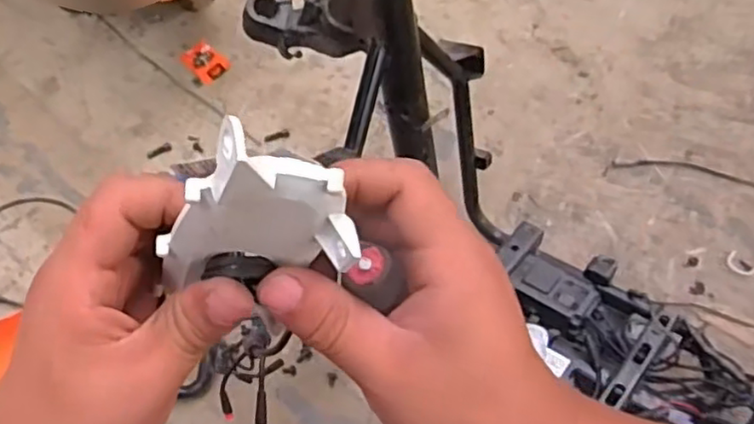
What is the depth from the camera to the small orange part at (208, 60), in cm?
103.1
